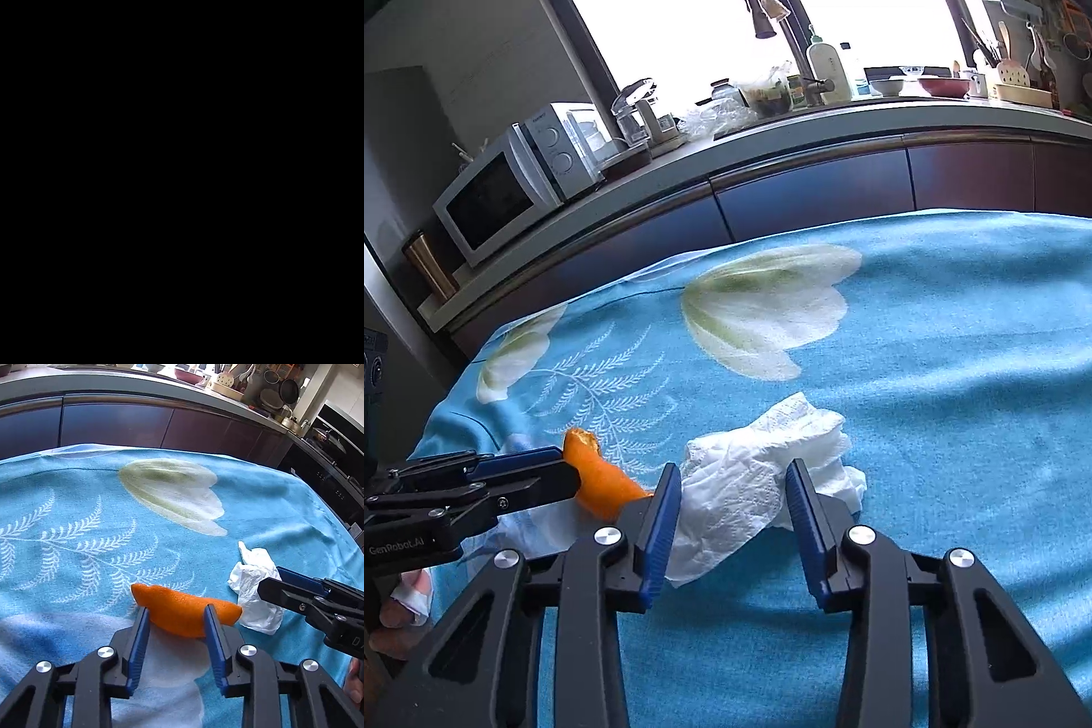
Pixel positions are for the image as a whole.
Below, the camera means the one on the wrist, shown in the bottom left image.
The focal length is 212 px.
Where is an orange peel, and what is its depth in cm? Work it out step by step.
Location: (183, 611)
Edge pixels: (178, 636), (187, 593)
Size in the image = √((187 − 178)² + (636 − 593)²) = 44 px
Actual size ≈ 2.9 cm
Depth = focal length × actual size / size in the image = 212 × 2.9 / 44 = 14.0 cm
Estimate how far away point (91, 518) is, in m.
0.172
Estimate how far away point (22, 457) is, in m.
0.171
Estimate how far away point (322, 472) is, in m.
1.062
